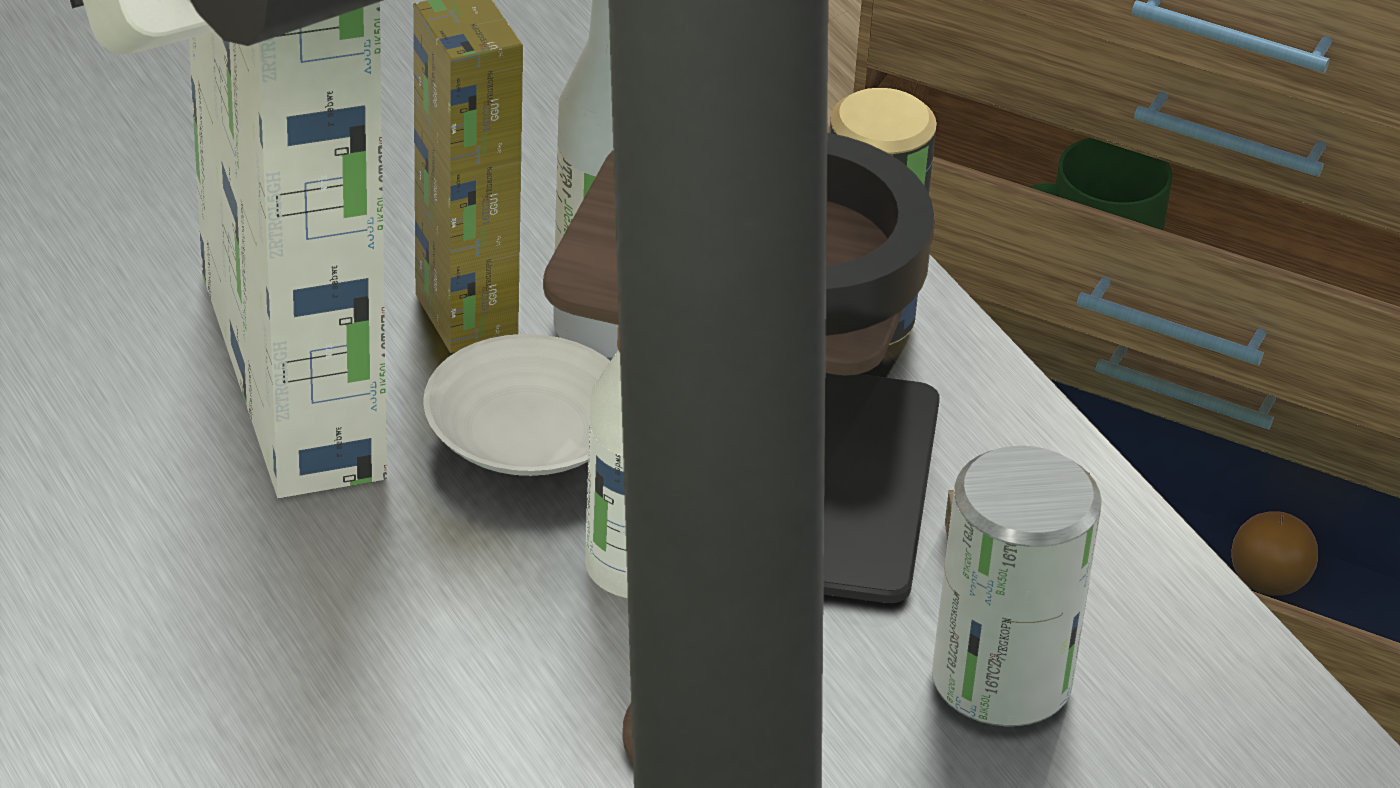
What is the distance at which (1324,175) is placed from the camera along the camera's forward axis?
2.726m

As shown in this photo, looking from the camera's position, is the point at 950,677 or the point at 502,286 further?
the point at 502,286

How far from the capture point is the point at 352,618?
169.9 cm

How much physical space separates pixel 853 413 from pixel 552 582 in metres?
0.192

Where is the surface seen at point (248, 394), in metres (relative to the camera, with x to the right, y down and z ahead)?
(-0.225, 0.000, 1.796)

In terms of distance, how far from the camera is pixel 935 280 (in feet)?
6.279

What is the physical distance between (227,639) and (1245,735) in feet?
1.562

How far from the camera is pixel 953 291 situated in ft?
6.258

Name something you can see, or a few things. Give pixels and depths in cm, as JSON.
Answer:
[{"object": "box", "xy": [467, 169], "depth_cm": 177.7}]

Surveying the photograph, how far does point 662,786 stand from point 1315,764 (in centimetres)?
49.9

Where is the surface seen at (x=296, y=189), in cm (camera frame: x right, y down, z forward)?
(-18.4, -9.3, 164.2)

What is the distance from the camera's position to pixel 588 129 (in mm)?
1765

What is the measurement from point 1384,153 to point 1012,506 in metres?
1.177

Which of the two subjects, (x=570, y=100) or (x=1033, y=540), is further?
(x=570, y=100)

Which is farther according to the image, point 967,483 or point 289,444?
point 289,444

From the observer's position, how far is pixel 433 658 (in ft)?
5.516

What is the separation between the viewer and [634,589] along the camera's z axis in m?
1.218

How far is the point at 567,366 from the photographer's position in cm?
182.6
